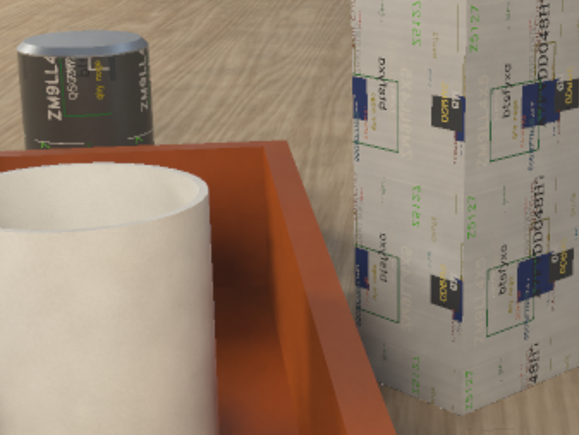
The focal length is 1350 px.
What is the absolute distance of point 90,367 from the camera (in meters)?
0.415

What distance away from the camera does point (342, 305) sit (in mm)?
442

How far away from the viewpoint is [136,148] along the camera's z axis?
2.188 feet

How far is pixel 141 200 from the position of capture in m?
0.482

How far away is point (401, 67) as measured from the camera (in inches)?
20.44

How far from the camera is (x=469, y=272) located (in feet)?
1.697

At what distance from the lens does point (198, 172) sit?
667 millimetres

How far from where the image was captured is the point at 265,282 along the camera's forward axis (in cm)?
68.5

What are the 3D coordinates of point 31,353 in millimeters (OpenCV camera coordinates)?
(-78, 41, 414)

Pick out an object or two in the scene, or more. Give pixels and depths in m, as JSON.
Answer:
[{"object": "box", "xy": [526, 140], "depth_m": 0.523}, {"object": "mug", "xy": [71, 346], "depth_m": 0.413}]
